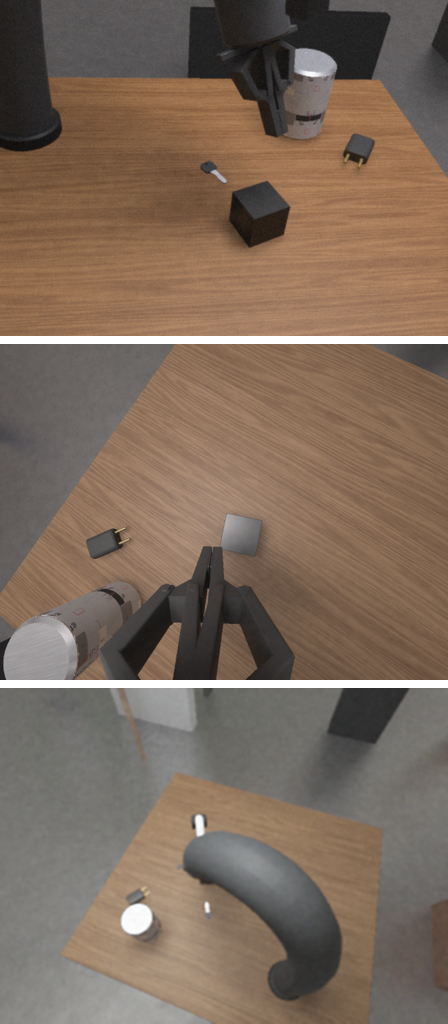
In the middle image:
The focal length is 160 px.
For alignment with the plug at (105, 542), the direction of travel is left.
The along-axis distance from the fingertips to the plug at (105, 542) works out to 10.2 centimetres.
